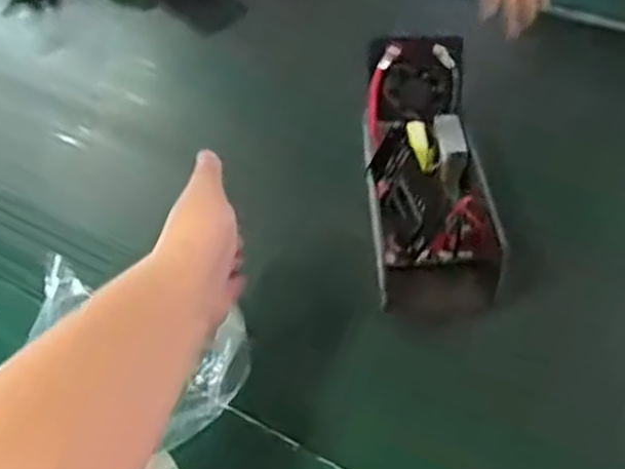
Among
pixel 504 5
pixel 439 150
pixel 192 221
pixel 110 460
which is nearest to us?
pixel 110 460

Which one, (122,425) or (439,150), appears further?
(439,150)

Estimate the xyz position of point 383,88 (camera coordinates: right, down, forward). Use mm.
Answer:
(76, -154, 830)

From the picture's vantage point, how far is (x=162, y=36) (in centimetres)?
123.5

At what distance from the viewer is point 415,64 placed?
0.820m

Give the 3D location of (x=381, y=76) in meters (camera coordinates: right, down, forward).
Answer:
(0.074, -0.167, 0.826)

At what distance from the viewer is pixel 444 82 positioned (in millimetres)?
821

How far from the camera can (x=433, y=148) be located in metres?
0.757

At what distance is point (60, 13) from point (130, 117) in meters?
0.221

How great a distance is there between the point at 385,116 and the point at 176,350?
0.470m

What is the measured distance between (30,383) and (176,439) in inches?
7.30

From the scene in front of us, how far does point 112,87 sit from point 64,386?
3.026 ft

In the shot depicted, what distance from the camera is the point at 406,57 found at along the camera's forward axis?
2.691ft

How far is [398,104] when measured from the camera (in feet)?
2.730

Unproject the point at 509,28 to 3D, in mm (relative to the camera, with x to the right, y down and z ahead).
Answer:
(241, -251, 946)

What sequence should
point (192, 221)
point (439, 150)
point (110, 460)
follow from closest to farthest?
point (110, 460), point (192, 221), point (439, 150)

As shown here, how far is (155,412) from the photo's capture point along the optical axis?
409mm

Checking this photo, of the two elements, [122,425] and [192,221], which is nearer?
[122,425]

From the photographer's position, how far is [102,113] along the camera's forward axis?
124.9cm

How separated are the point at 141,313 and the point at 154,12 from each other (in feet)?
2.941

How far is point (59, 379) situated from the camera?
38.3 cm

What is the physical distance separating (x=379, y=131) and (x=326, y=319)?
0.698 feet
